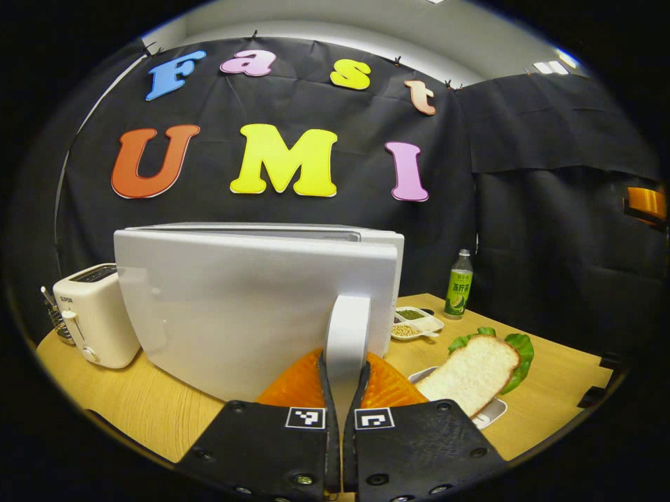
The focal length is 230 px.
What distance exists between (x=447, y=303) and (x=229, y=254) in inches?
21.77

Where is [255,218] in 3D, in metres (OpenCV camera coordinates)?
(-0.245, -0.113, 0.646)

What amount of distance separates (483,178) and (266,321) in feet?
3.60

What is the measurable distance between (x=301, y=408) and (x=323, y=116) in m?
0.90

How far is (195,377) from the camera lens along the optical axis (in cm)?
15.6

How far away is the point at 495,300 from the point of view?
2.638 ft

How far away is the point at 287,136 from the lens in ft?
2.16

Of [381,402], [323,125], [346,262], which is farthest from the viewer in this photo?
[323,125]

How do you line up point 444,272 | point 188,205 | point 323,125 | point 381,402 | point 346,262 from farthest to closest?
1. point 444,272
2. point 323,125
3. point 188,205
4. point 346,262
5. point 381,402

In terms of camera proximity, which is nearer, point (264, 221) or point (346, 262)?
point (346, 262)

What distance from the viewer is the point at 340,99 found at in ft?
2.30

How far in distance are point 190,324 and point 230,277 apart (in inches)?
2.63

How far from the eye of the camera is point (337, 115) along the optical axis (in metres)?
0.71

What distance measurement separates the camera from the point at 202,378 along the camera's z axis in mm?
154

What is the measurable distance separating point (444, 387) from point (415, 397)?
18.8cm

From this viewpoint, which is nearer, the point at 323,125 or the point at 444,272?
the point at 323,125

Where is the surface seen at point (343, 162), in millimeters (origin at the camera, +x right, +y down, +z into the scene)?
(25, -348, 720)

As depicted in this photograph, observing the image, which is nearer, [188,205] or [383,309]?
[383,309]

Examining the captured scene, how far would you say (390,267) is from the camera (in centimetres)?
12.1

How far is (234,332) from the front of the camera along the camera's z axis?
13.4cm

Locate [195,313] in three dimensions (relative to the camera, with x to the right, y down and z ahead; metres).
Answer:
(-0.103, 0.051, 0.135)

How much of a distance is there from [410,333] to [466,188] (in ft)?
2.65

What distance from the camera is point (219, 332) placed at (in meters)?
0.14
